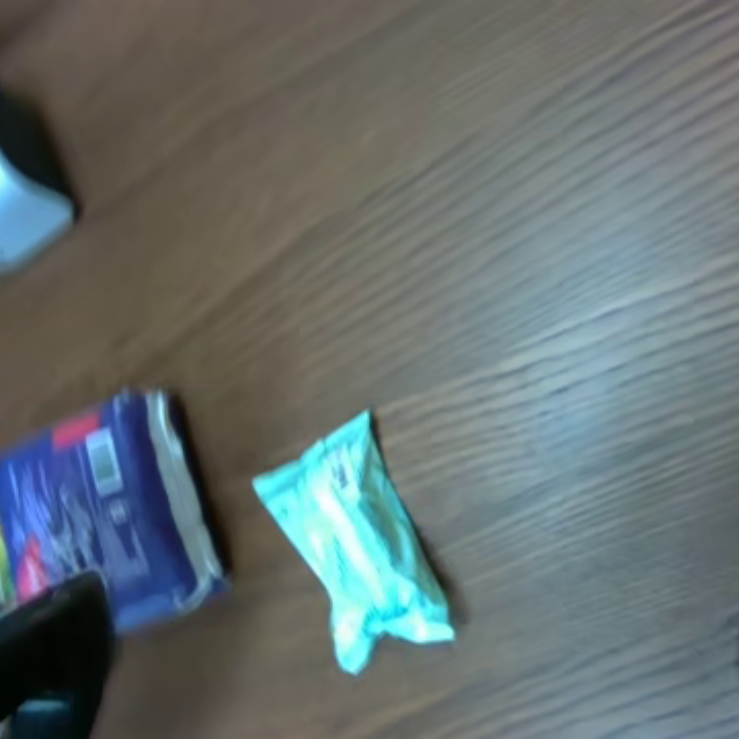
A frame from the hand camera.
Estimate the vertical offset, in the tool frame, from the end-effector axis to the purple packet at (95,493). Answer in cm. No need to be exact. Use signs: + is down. 16
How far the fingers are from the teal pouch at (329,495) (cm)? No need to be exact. 29
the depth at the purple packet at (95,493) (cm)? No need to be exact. 39
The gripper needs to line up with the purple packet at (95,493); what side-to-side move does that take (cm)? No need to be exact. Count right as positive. -20
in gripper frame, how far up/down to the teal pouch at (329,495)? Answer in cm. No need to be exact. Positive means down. 15
